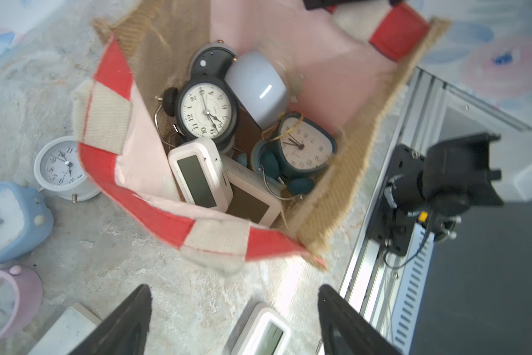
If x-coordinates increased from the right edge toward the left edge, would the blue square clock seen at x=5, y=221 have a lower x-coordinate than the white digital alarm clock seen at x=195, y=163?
no

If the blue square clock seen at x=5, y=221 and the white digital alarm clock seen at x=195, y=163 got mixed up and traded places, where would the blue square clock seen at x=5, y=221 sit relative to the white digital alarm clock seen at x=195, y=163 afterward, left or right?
right

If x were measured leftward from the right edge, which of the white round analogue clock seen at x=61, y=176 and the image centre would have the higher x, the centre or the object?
the object

